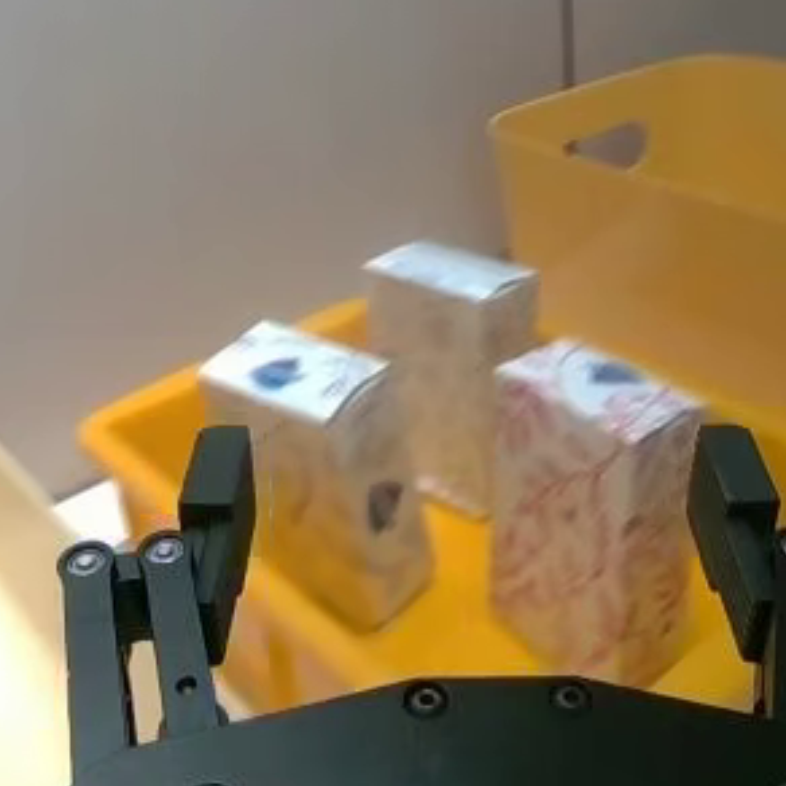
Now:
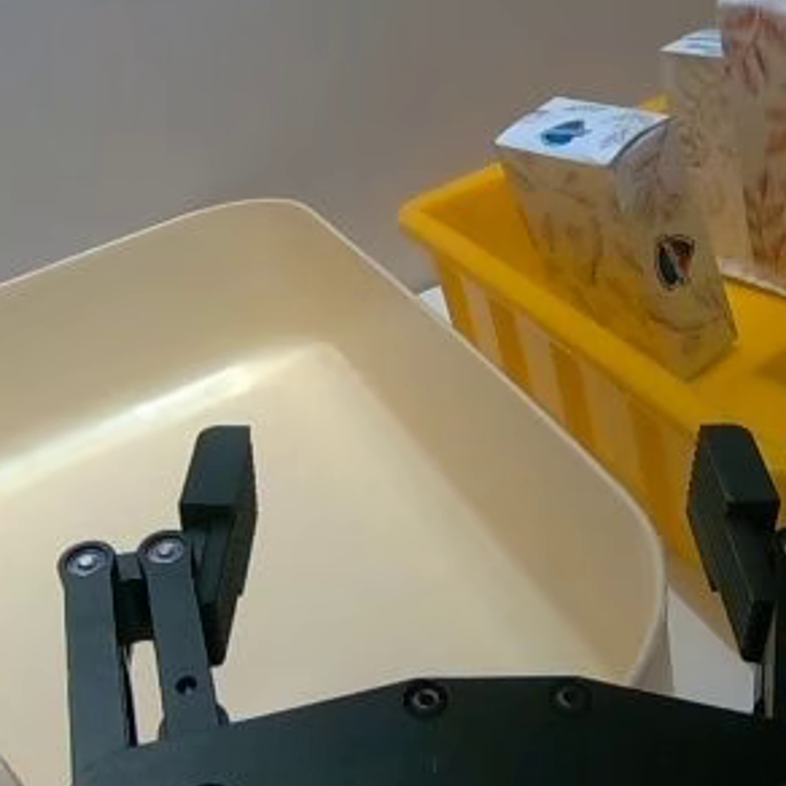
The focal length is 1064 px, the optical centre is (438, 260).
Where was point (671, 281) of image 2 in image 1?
[379, 526]
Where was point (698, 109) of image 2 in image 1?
[400, 328]
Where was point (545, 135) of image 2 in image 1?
[256, 374]
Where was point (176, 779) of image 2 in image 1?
on the gripper
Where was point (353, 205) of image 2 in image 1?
[16, 396]
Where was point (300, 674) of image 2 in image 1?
out of view
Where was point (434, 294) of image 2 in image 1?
[102, 490]
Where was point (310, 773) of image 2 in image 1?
on the gripper
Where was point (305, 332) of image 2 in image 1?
out of view
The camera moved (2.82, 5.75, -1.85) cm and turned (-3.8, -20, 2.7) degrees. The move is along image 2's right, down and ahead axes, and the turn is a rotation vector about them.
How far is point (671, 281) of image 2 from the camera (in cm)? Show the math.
Match in image 1: (379, 526)
Lens distortion: small
Without the rotation = (379, 526) rotated by (3.8, 20, -2.7) degrees = (769, 455)
Parallax in y = 455 - 281 = 174 px
Pixels from centre = 455 - 260 = 195 px
Depth = (focal length · move down - pixels from centre · move ahead) / parallax = (1064 · 5.75 - 195 · (-1.85)) / 174 = (6118 - (-360.75)) / 174 = 6478.75 / 174 = 37.2 cm
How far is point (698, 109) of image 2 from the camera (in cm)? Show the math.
Match in image 1: (400, 328)
Lens distortion: small
Without the rotation = (400, 328) rotated by (3.8, 20, -2.7) degrees = (784, 251)
Parallax in y = 251 - 109 = 142 px
Pixels from centre = 251 - 260 = -9 px
Depth = (focal length · move down - pixels from centre · move ahead) / parallax = (1064 · 5.75 - (-9) · (-1.85)) / 142 = (6118 - 16.65) / 142 = 6101.35 / 142 = 43.0 cm
